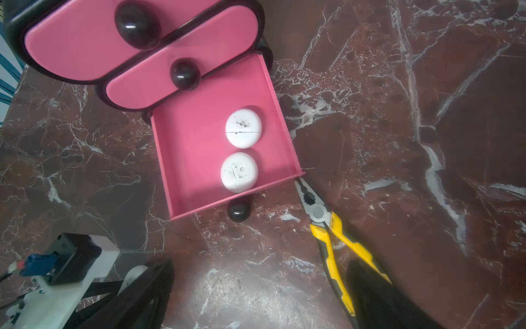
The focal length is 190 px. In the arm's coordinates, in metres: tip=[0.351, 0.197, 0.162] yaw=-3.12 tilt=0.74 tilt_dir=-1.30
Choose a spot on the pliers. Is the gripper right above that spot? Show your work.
Pliers: pixel (326, 221)
Where the gripper would land: (283, 234)
Offset right in the picture ≈ 0.050 m
Offset up in the picture ≈ 0.016 m
Picture right, in the arm's axes = (cos(yaw), sin(yaw)) = (cos(-3.12), sin(-3.12)) = (-1.000, -0.022)
Picture up, in the arm's axes = (-sin(yaw), cos(yaw)) = (0.022, -1.000)
Move = offset right × picture right + offset up × picture up = 0.050 × (-1.000, -0.022) + 0.016 × (0.022, -1.000) = (-0.050, -0.017) m
Target = tip + move = (0.351, 0.197) + (-0.050, -0.017) = (0.301, 0.180) m
Distance to move = √((-0.050)² + (-0.017)²) = 0.053 m
Lined up (within 0.02 m)? 0.053 ≥ 0.02, so no
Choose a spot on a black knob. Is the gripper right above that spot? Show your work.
Black knob: pixel (185, 73)
Where the gripper would land: (283, 234)
Offset right in the picture ≈ -0.087 m
Offset up in the picture ≈ 0.152 m
Picture right, in the arm's axes = (cos(yaw), sin(yaw)) = (cos(-3.12), sin(-3.12)) = (-1.000, -0.022)
Picture up, in the arm's axes = (-sin(yaw), cos(yaw)) = (0.022, -1.000)
Move = offset right × picture right + offset up × picture up = -0.087 × (-1.000, -0.022) + 0.152 × (0.022, -1.000) = (0.090, -0.150) m
Target = tip + move = (0.351, 0.197) + (0.090, -0.150) = (0.441, 0.047) m
Distance to move = √(0.090² + (-0.150)²) = 0.175 m
Lined up (within 0.02 m)? 0.175 ≥ 0.02, so no
